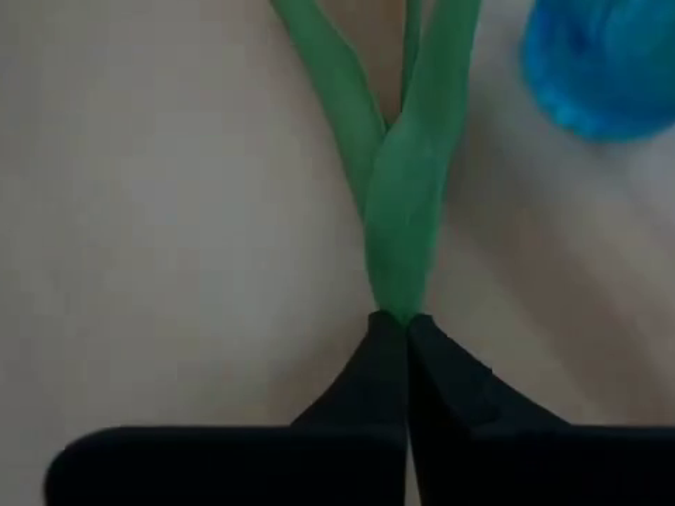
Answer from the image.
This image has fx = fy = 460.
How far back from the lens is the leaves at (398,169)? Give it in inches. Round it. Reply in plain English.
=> Along the camera's viewing axis, the leaves at (398,169) is 5 inches out.
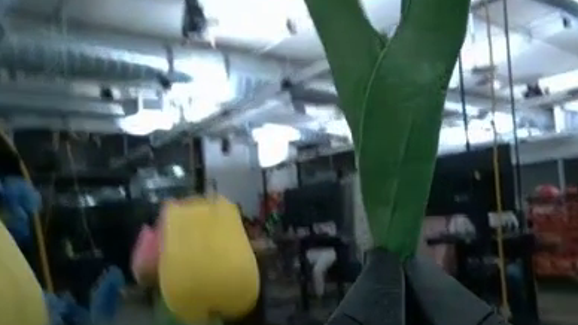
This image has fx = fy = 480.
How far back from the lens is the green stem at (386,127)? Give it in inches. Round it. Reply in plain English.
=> Along the camera's viewing axis, the green stem at (386,127) is 5 inches out.
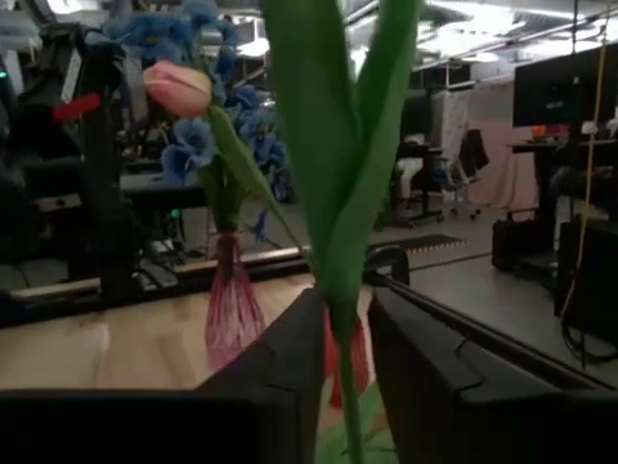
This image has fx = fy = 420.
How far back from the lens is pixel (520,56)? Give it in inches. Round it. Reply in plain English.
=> Along the camera's viewing axis, pixel (520,56) is 196 inches out.
